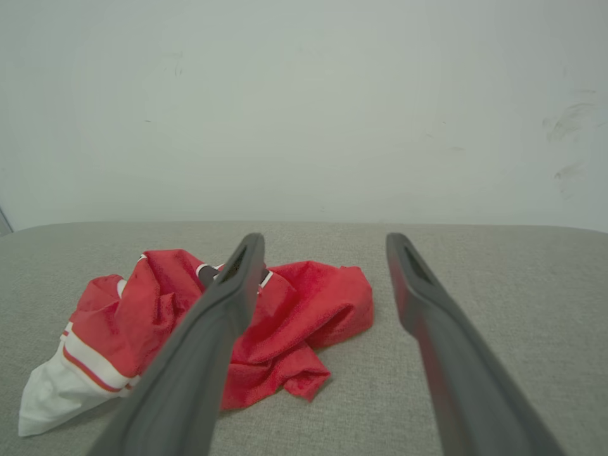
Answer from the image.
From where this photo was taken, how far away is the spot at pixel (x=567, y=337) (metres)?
0.244m

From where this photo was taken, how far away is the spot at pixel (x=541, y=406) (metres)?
0.196m

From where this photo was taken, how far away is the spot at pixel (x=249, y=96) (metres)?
0.631m

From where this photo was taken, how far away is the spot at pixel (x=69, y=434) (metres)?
0.226m

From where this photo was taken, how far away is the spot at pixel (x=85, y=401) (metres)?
0.218m

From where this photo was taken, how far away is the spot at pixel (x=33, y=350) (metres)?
0.299m

